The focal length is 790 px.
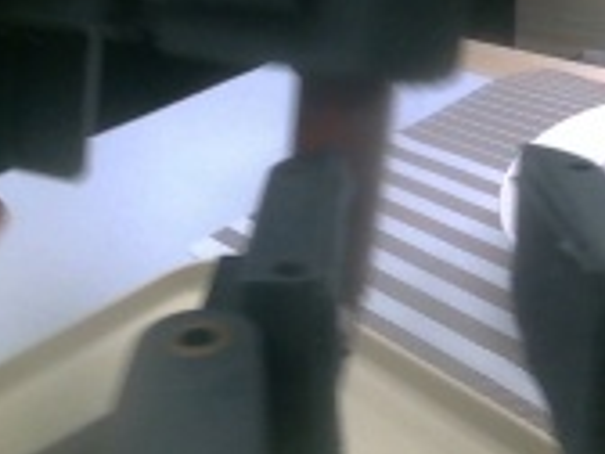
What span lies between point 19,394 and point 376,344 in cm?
14.0

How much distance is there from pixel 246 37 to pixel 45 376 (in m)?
0.26

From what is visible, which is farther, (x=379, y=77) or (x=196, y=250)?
(x=196, y=250)

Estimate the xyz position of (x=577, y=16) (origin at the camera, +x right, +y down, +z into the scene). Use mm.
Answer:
(580, -443, 1583)

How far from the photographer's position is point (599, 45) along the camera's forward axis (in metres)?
1.58

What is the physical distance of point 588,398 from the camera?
0.243 ft

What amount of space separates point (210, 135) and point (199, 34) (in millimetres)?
408

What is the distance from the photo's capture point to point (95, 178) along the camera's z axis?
0.48 m

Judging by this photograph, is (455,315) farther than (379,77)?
Yes

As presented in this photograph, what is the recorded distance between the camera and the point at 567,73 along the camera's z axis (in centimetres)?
51.8

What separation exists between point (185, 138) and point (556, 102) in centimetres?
23.5

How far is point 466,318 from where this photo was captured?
0.31m

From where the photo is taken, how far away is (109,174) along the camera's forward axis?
1.583ft

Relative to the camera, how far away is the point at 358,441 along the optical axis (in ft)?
0.87

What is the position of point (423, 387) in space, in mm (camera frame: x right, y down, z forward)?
(42, 55, 275)

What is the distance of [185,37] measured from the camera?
0.339 feet

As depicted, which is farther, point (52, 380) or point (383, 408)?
point (52, 380)
